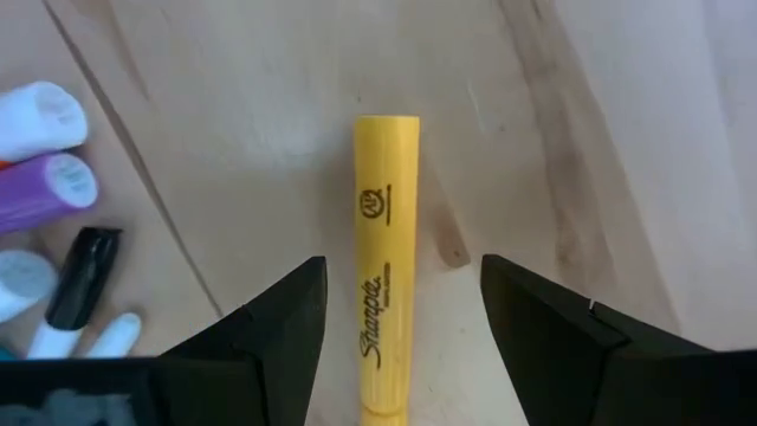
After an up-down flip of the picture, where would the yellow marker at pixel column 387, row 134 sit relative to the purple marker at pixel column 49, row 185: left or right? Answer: right
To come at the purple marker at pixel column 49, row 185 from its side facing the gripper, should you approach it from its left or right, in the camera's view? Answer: right
